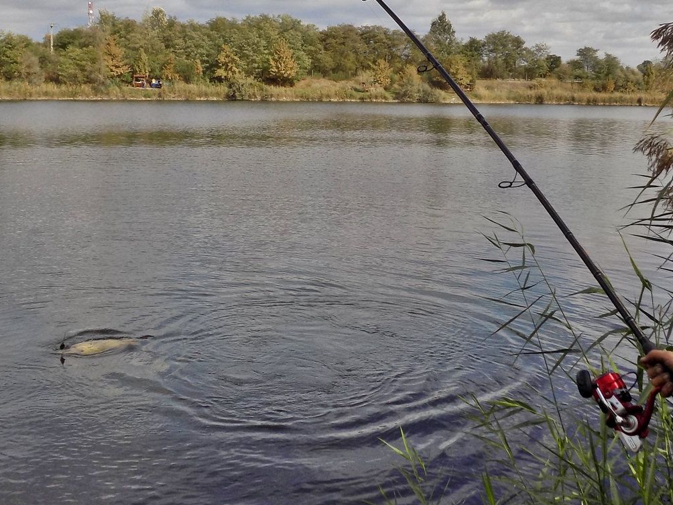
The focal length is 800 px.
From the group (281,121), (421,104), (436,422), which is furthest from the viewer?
(421,104)

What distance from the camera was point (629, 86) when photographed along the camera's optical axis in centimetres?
6652

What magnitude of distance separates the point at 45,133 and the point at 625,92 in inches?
2102

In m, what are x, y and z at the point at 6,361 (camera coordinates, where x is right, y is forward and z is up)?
(-3.00, 7.15, -0.99)

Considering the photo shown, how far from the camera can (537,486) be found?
176 inches

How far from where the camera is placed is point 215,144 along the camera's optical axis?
93.8ft

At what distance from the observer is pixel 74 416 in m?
6.18

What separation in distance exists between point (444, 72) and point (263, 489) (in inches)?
115

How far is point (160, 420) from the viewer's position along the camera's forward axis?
6.14 meters

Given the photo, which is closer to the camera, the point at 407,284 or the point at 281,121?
the point at 407,284

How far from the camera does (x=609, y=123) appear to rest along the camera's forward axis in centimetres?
4454

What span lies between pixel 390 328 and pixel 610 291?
519 centimetres

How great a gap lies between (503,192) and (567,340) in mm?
10100

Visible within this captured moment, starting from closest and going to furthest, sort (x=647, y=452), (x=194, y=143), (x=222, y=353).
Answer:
(x=647, y=452) → (x=222, y=353) → (x=194, y=143)

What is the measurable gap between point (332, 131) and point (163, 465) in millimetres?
31841

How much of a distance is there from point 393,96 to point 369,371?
7335 cm

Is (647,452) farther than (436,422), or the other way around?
(436,422)

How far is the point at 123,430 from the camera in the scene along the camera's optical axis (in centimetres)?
597

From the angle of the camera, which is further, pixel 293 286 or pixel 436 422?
pixel 293 286

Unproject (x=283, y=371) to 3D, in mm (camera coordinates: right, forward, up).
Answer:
(-479, 7198, -1069)

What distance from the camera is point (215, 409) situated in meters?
6.37

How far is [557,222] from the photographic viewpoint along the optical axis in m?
3.80

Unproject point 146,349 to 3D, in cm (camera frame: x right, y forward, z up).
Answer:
(-182, 760, -93)
